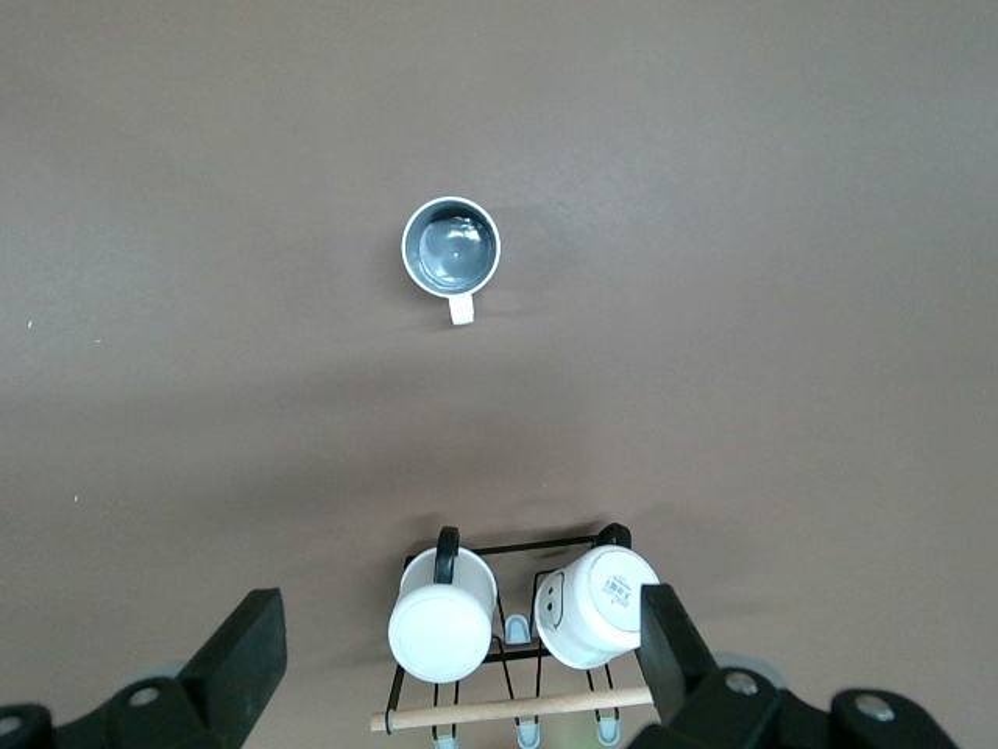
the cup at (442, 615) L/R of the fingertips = left
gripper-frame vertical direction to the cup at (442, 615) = down
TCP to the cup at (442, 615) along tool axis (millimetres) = 318
